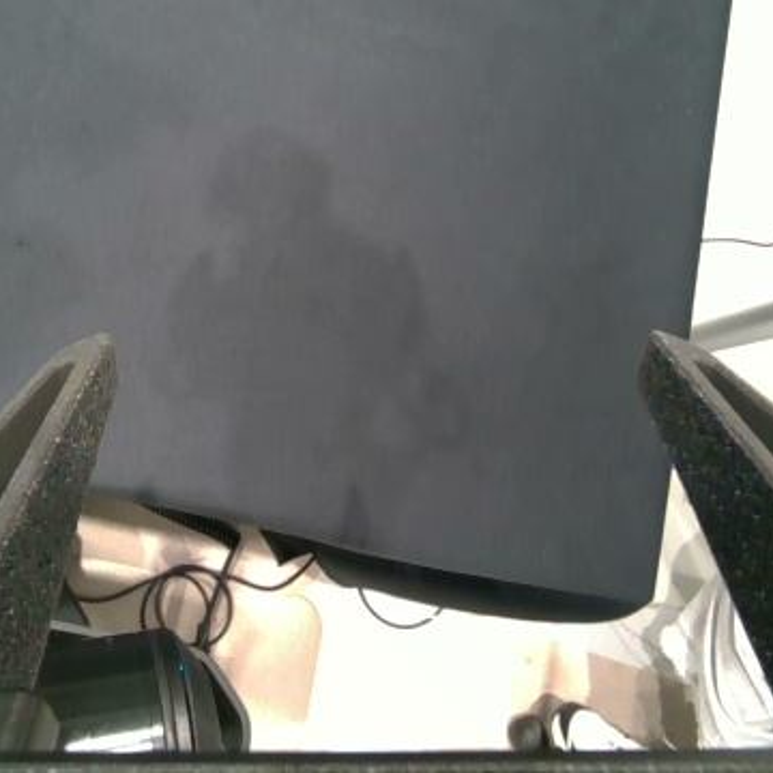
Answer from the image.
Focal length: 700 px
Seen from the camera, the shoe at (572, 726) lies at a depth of 1.156 metres.
